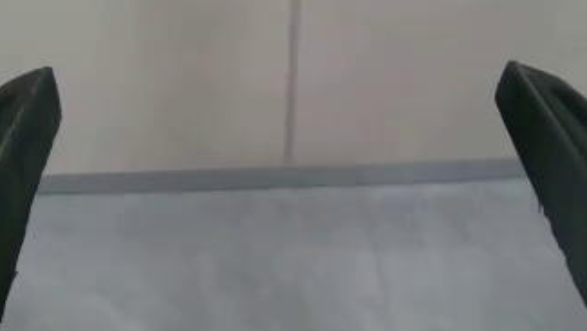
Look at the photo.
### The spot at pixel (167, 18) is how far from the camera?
58.7 cm

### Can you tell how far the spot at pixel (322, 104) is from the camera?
70.4 cm

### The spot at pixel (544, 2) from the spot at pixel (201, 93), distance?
38.4 cm

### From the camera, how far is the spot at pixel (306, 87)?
68.0 cm

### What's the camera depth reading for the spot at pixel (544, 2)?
63.5 cm

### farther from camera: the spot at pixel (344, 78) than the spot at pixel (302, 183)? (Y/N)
N

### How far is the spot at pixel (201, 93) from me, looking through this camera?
66.7 cm

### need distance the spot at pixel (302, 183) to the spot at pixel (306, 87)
22.8 cm

